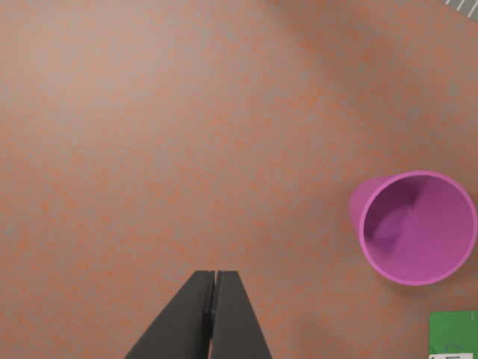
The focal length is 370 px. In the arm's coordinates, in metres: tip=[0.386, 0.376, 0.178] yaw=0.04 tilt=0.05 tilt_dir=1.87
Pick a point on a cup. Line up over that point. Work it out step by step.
Cup: pixel (414, 225)
Going straight down, the gripper lands at: (233, 204)
Offset right in the picture ≈ 0.166 m
Offset up in the picture ≈ -0.016 m
Picture right, in the arm's axes = (cos(yaw), sin(yaw)) = (cos(0.04), sin(0.04)) = (0.999, 0.040)
Picture up, in the arm's axes = (-sin(yaw), cos(yaw)) = (-0.040, 0.999)
Move = offset right · picture right + offset up · picture up = 0.166 · (0.999, 0.040) + (-0.016) · (-0.040, 0.999) = (0.166, -0.009) m
New position = tip + move = (0.386, 0.376) + (0.166, -0.009) = (0.552, 0.367) m
Distance to move = √(0.166² + (-0.009)²) = 0.166 m
Lined up already (within 0.02 m)? 0.166 ≥ 0.02, so no
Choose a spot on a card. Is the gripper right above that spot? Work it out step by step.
Card: pixel (453, 335)
Going straight down, the gripper lands at: (233, 204)
Offset right in the picture ≈ 0.216 m
Offset up in the picture ≈ -0.128 m
Picture right, in the arm's axes = (cos(yaw), sin(yaw)) = (cos(0.04), sin(0.04)) = (0.999, 0.040)
Picture up, in the arm's axes = (-sin(yaw), cos(yaw)) = (-0.040, 0.999)
Move = offset right · picture right + offset up · picture up = 0.216 · (0.999, 0.040) + (-0.128) · (-0.040, 0.999) = (0.221, -0.119) m
New position = tip + move = (0.386, 0.376) + (0.221, -0.119) = (0.607, 0.257) m
Distance to move = √(0.221² + (-0.119)²) = 0.251 m
Lined up (within 0.02 m)? 0.251 ≥ 0.02, so no
